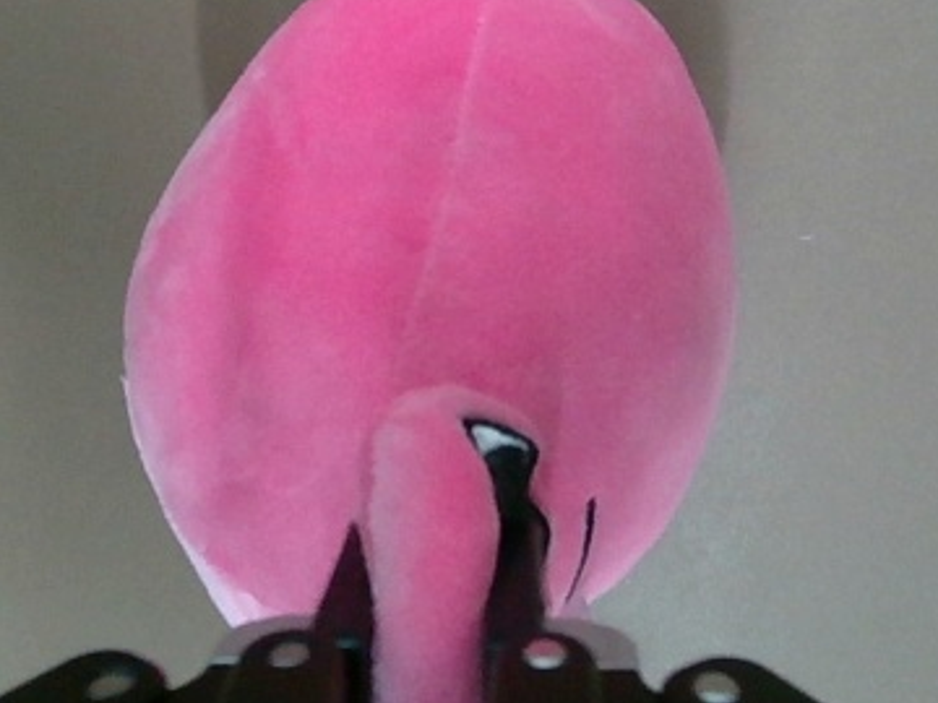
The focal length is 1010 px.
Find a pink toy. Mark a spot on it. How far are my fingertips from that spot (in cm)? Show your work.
Where the fingertips would meet: pixel (441, 624), depth ≈ 16.4 cm
Pink toy: pixel (449, 212), depth ≈ 18.0 cm
Ahead = object depth - fingertip depth = 18.0 - 16.4 = 1.6 cm
Right of the fingertips ≈ 0.0 cm
Down from the fingertips ≈ -6.8 cm
Distance = sqrt(ahead^2 + right^2 + down^2) = sqrt(1.6^2 + 0.0^2 + (-6.8)^2) = 7.0 cm
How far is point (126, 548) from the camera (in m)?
0.39
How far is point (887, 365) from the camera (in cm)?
30.2
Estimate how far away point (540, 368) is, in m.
0.18
